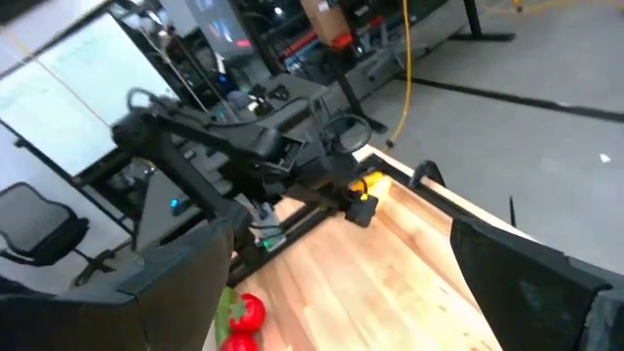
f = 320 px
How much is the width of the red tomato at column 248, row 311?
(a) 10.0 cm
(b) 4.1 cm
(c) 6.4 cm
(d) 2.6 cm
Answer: c
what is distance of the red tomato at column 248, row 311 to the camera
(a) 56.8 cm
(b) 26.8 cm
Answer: a
